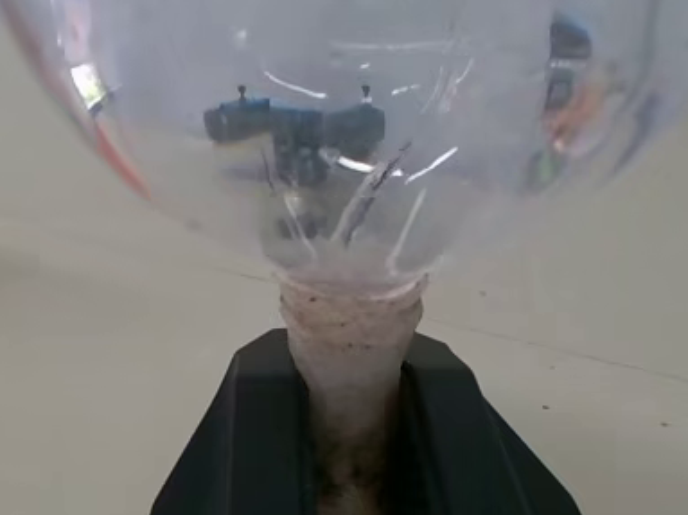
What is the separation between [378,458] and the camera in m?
0.078

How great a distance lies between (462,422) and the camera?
0.072 meters

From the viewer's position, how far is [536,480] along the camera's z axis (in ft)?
0.226

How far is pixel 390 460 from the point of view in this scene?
78 mm

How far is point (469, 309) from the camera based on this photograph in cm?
21.6

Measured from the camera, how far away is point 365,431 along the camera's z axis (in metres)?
0.076

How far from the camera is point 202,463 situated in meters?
0.066

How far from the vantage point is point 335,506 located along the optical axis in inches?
3.00

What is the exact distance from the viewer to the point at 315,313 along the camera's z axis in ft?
0.228
